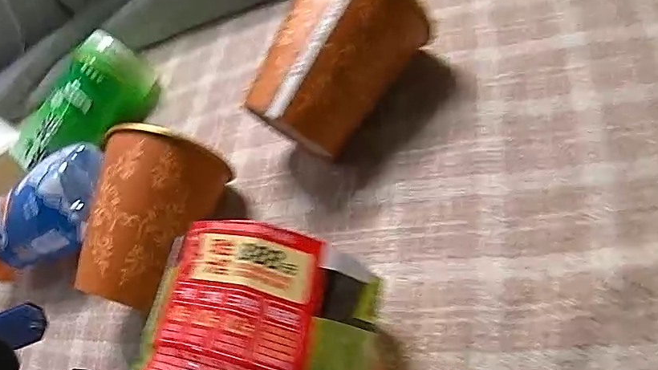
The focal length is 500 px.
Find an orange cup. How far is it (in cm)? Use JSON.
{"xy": [158, 183], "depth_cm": 22.6}
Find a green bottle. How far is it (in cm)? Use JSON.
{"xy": [105, 89], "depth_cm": 33.0}
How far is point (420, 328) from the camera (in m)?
0.186
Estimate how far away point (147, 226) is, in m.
0.226
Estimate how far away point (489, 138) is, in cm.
20.2
